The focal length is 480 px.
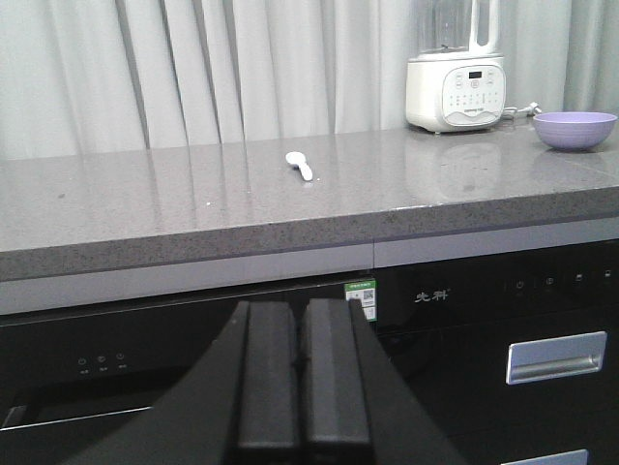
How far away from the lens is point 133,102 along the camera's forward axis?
3.817 ft

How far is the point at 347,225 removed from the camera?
0.636 m

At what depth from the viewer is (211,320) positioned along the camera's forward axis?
2.118ft

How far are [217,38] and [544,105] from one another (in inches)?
34.31

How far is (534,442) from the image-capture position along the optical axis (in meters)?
0.810

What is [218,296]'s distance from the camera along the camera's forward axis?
2.110 ft

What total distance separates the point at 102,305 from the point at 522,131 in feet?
3.080

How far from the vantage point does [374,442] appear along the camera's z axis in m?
0.070

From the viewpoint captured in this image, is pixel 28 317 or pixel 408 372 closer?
pixel 28 317

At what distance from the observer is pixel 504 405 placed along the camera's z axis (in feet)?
2.549

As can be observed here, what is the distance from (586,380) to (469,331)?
23.5 centimetres

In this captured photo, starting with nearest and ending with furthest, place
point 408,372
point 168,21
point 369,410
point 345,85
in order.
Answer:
point 369,410 < point 408,372 < point 168,21 < point 345,85

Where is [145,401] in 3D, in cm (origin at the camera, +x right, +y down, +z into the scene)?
(-21.2, 26.3, 66.5)

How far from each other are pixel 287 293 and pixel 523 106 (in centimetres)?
97.0

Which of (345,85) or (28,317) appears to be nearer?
(28,317)

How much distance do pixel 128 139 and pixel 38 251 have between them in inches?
25.30

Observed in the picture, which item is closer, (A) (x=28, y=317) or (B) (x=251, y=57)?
(A) (x=28, y=317)

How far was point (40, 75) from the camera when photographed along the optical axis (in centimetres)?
112.0

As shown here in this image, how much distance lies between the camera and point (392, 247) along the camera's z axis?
2.174ft

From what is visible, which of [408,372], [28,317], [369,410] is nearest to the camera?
[369,410]

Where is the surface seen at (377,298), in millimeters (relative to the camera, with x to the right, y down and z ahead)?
(115, 125, 685)

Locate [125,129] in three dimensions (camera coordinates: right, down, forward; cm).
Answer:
(-42.5, -20.4, 117.5)

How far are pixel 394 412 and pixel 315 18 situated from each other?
3.866ft
